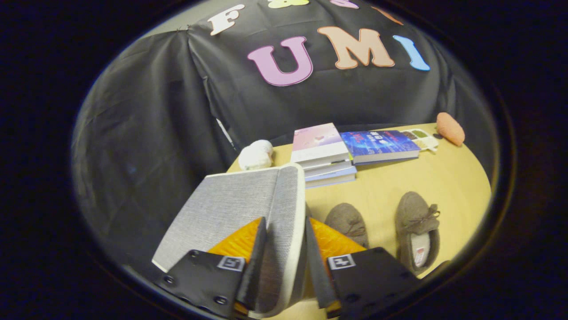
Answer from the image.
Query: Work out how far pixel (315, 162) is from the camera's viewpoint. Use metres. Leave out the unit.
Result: 0.409
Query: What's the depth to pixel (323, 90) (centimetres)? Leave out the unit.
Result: 65.9
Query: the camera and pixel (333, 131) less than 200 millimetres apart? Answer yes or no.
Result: No.
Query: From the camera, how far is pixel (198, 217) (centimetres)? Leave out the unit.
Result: 17.7
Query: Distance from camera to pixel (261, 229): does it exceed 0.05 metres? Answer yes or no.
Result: Yes.
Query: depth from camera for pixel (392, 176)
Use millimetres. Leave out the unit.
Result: 363
